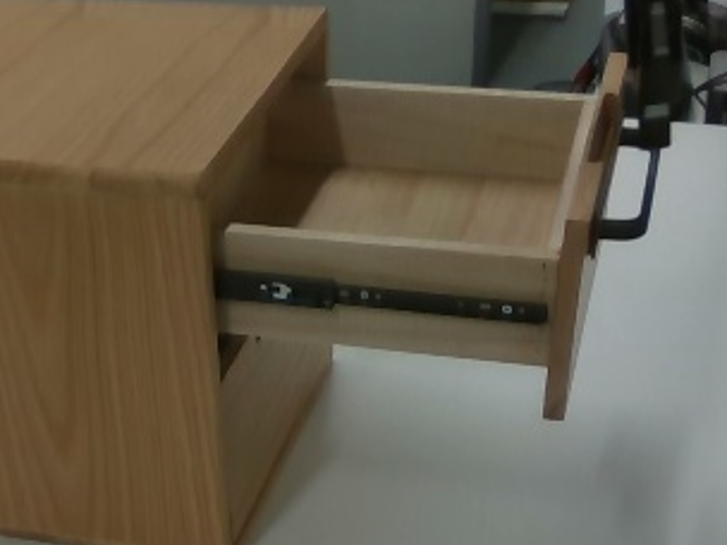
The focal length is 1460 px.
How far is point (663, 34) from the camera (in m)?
0.937
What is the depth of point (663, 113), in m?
1.005
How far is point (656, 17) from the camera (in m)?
0.942
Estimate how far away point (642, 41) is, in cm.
96.7
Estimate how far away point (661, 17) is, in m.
0.941
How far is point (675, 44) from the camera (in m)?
0.932
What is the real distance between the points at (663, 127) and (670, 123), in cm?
0.9
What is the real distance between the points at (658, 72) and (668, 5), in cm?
4.2
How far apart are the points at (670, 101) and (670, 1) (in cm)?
8.7
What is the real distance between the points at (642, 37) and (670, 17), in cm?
2.7
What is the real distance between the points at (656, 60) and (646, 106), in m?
0.069
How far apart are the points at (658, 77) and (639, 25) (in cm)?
3.9
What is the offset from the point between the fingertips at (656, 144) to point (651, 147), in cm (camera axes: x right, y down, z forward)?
-0.5, 0.3, -0.5
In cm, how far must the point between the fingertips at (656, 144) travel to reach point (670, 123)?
2.1
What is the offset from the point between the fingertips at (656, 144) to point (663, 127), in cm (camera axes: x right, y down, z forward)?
-0.2, -0.7, -2.1
